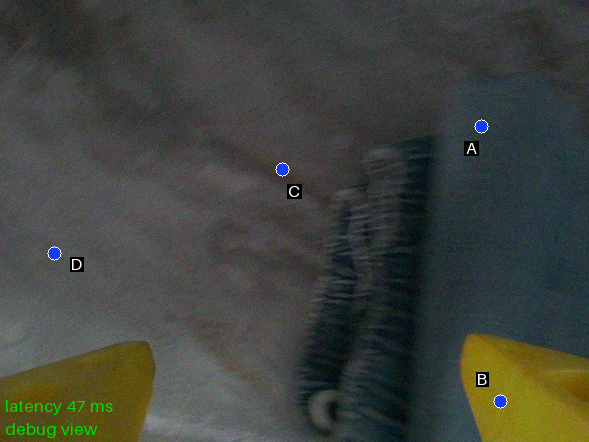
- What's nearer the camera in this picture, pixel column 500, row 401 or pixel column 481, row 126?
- Pixel column 500, row 401
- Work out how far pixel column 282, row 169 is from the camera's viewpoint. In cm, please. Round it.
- 24 centimeters
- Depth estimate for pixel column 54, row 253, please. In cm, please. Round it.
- 21 centimeters
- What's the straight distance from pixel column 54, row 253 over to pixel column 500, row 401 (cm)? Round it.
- 23 centimeters
